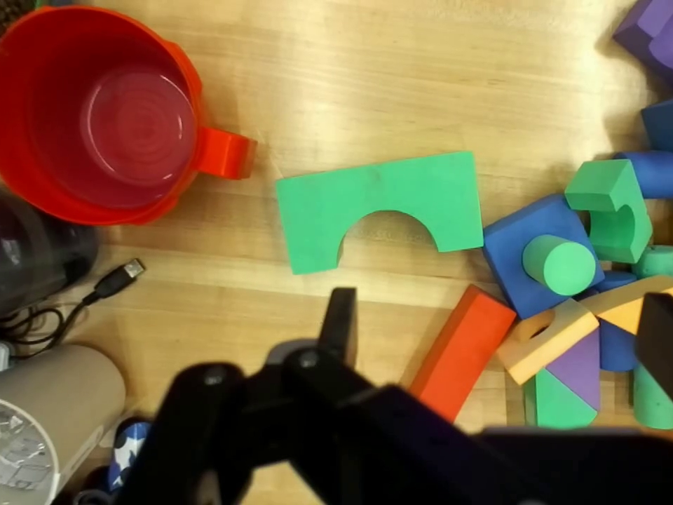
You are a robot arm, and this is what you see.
### teleop here, will the green cylinder at (561,267) fit between the pads at 0.08 meters open? Write 1 for yes and 0 for no.
1

### How long is the green cylinder at (561,267) physically? Report lengths in m. Number only.
0.056

### Measure longest side of the beige block at (552,344). Report lengths in m. Number only.
0.077

### what's the real distance the blue block at (507,255) to the red cup at (138,125)
Report lengths in m. Number only.
0.308

